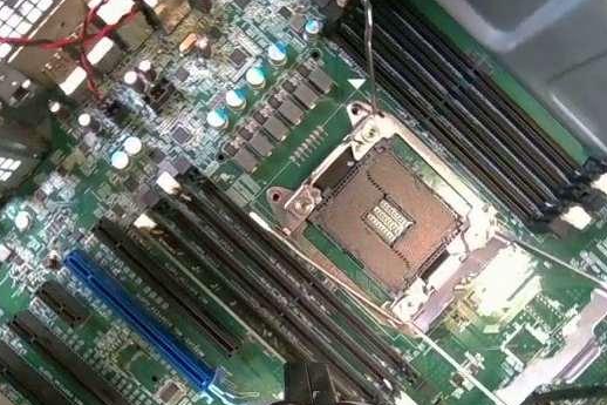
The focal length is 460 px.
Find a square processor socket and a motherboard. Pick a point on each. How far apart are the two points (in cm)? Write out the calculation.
Square processor socket: pixel (382, 214), depth ≈ 22.1 cm
Motherboard: pixel (223, 222), depth ≈ 22.1 cm
Offset across the image ≈ 7.6 cm
Depth offset = 22.1 − 22.1 = 0.0 cm
Straight-line distance = √(offset across the image² + depth offset²) = √(7.6² + 0.0²) = 7.6 cm
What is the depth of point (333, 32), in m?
0.211
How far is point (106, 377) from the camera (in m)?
0.228
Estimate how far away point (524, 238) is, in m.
0.221
